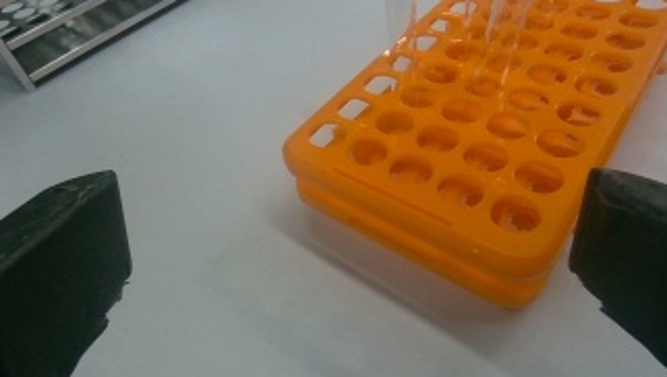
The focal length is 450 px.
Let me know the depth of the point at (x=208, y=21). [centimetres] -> 41.1 centimetres or so.
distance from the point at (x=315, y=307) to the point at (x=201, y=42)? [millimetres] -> Approximately 278 millimetres.
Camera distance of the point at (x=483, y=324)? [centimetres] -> 19.3 centimetres, roughly.
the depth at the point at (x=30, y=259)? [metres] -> 0.060 metres from the camera.
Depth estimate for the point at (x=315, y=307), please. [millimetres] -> It's about 207 millimetres away.
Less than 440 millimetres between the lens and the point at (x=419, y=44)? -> Yes.
